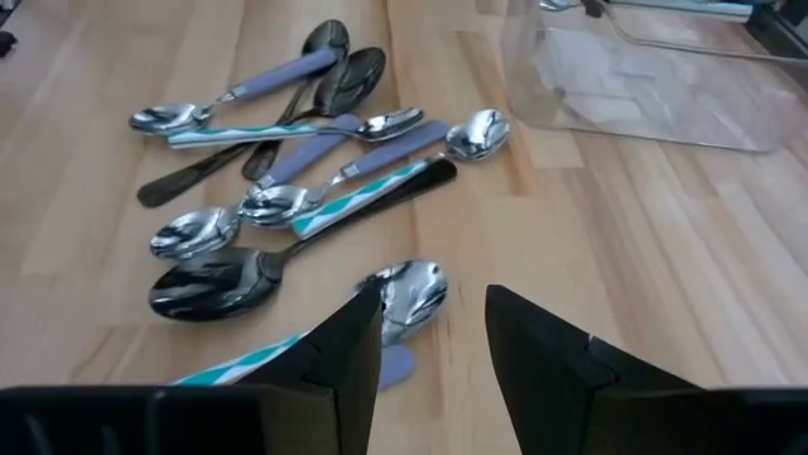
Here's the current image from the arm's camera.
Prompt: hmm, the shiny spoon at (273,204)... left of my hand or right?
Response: Left

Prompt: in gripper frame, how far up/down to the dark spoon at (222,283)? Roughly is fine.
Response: Down 0.05 m

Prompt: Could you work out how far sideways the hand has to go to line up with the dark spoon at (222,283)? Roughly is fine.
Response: Left 0.11 m

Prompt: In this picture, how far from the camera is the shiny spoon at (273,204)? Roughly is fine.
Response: 0.26 m

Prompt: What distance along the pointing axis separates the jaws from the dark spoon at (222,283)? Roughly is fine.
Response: 0.10 m

